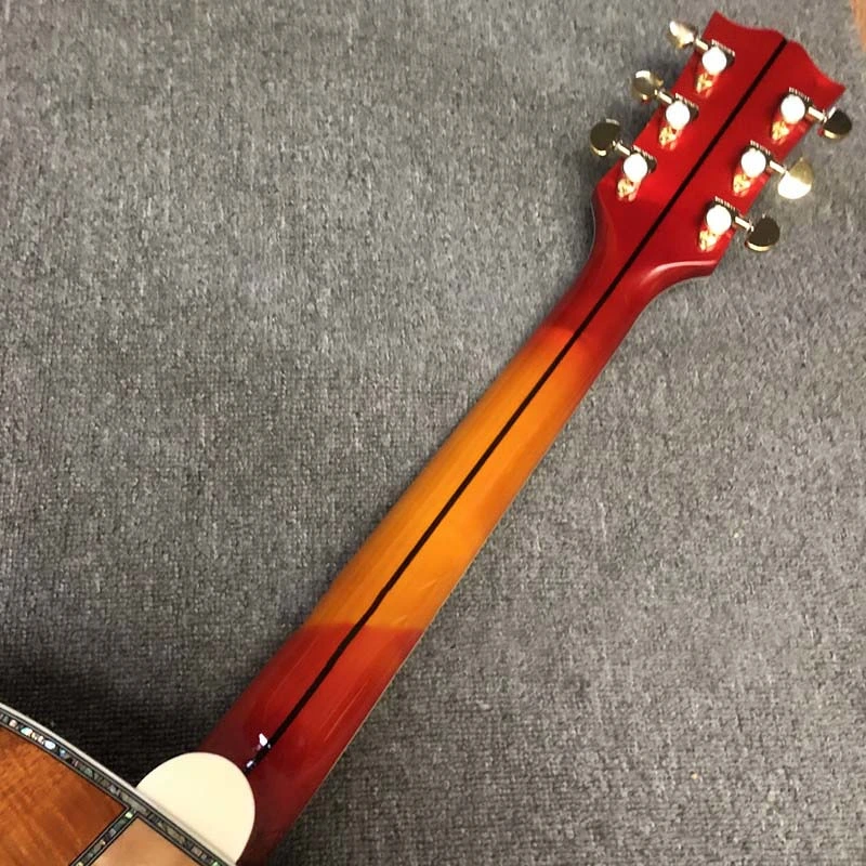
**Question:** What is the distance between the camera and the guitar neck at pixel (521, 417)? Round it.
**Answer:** 75 centimetres.

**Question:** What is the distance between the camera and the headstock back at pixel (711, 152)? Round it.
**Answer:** 78 centimetres.

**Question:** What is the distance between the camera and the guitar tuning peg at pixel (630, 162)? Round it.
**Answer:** 77 centimetres.

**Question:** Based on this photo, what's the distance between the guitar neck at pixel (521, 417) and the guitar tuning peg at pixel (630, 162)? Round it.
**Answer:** 16 centimetres.

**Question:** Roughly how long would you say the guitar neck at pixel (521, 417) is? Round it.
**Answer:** 52 centimetres.

